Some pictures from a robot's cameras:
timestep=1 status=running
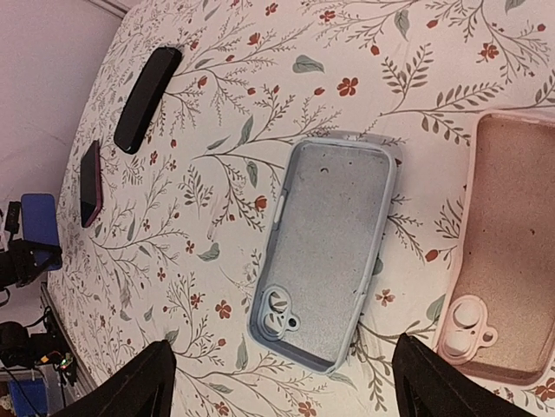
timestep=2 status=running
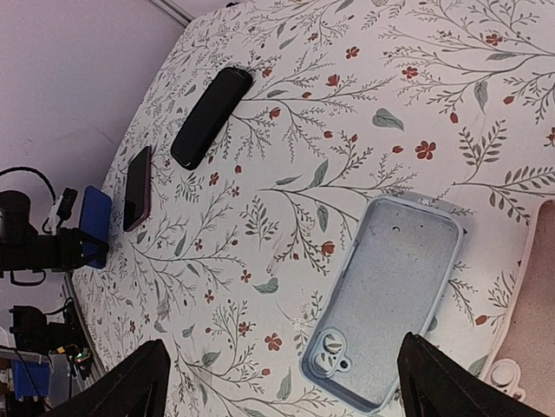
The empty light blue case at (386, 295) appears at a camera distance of 19.5 cm.
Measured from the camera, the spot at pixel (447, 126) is 20.0 cm away.
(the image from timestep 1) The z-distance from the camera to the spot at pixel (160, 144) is 32.0 cm.
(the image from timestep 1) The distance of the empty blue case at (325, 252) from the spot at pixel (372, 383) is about 9.3 cm.
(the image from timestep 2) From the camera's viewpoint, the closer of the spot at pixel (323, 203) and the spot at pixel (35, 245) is the spot at pixel (323, 203).
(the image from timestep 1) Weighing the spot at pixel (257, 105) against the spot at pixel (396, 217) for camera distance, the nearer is the spot at pixel (396, 217).
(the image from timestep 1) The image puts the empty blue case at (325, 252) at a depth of 19.2 cm.
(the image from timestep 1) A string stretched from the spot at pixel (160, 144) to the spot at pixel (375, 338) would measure 29.4 cm.
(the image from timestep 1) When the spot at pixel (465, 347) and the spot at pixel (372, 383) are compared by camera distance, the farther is the spot at pixel (372, 383).
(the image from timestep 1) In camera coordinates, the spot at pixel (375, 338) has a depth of 16.4 cm.
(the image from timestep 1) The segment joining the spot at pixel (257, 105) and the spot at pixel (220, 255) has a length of 13.2 cm.
